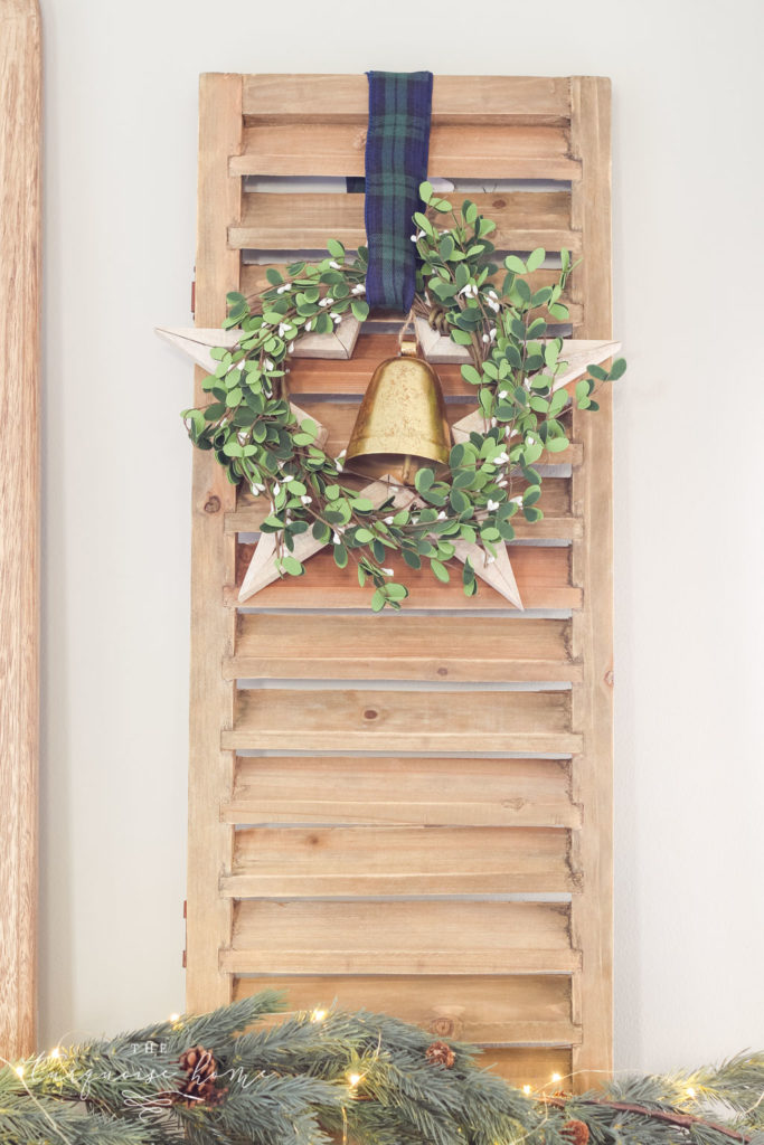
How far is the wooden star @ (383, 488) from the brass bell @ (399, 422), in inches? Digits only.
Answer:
3.5
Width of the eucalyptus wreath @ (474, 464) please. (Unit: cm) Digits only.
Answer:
35.1
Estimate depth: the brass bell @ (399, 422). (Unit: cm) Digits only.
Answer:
100.5
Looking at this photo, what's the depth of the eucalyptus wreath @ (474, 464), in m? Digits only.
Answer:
1.019
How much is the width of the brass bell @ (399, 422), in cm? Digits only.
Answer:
8.9
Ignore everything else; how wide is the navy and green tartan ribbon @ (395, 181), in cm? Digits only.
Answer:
5.8
